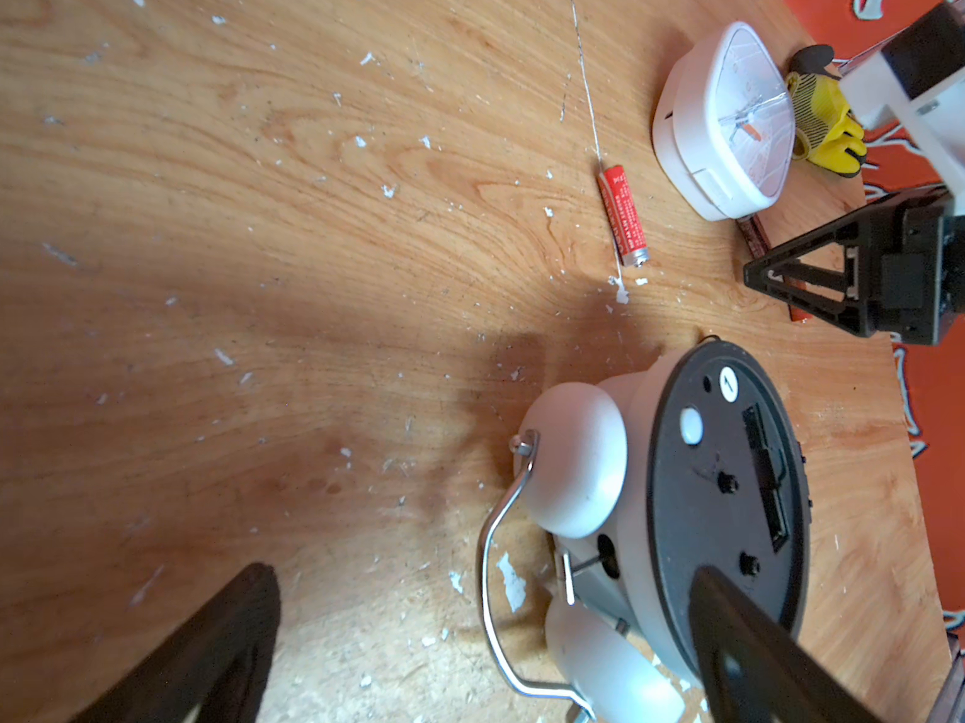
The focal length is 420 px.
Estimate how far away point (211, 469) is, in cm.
11.0
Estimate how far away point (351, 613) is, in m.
0.124
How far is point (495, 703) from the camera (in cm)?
14.6
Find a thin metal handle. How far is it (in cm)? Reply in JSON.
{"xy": [522, 443], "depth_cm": 13.9}
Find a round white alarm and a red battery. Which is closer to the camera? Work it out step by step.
Round white alarm: at (724, 115), depth ≈ 25.3 cm
Red battery: at (615, 189), depth ≈ 21.6 cm
Comparison: 21.6 < 25.3
Closer to the camera: red battery
